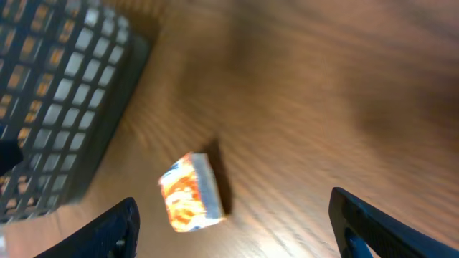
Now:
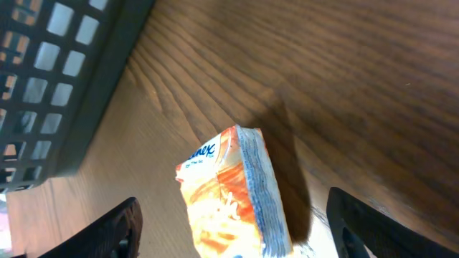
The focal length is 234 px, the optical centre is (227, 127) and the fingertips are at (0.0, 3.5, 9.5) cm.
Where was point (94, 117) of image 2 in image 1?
[97, 155]
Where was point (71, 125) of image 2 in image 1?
[80, 163]
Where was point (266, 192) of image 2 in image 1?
[207, 185]
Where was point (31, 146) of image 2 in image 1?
[53, 180]
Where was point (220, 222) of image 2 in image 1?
[183, 203]
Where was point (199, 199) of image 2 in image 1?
[171, 192]
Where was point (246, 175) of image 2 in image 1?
[195, 177]
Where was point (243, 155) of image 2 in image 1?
[194, 167]
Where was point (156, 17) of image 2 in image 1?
[142, 86]
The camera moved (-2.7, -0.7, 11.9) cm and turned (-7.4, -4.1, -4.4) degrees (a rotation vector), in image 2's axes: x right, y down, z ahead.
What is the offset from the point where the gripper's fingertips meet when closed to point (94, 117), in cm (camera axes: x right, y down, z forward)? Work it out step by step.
Match in image 1: (97, 155)
Lens distortion: small
Without the rotation = (97, 155) rotated by (7.4, 4.1, 4.4) degrees = (118, 115)
Parallax in x = 118 - 94 = 24 px
Pixels from centre = 118 - 227 = -109 px
Depth = (focal length × move right - pixels from centre × move ahead) / parallax = (234 × (-2.7) - (-109) × 11.9) / 24 = (-631.8 - (-1297.1)) / 24 = 665.3 / 24 = 27.7 cm
Right of the camera ≈ -15.9 cm
Down from the camera ≈ -1.3 cm
From the fingertips = (right, down, depth) - fingertips = (-15.9, -1.3, 27.7) - (0.0, 3.5, 9.5) = (-15.9, -4.8, 18.2) cm
Between the fingers? no
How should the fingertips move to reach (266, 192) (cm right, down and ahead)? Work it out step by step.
Match in image 1: (207, 185)
Lens distortion: small
Without the rotation = (207, 185) rotated by (7.4, 4.1, 4.4) degrees = (221, 153)
Parallax in x = 221 - 266 = -45 px
Pixels from centre = 221 - 227 = -6 px
Depth = (focal length × move right - pixels from centre × move ahead) / parallax = (234 × (-2.7) - (-6) × 11.9) / (-45) = (-631.8 - (-71.4)) / (-45) = -560.4 / (-45) = 12.5 cm
Right of the camera = (x - centre x) × depth / focal length = (266 - 227) × 12.5 / 234 = 2.1 cm
Down from the camera = (y - centre y) × depth / focal length = (192 - 127) × 12.5 / 234 = 3.5 cm
From the fingertips = (right, down, depth) - fingertips = (2.1, 3.5, 12.5) - (0.0, 3.5, 9.5) = (2.1, 0.0, 3.0) cm
Between the fingers? no
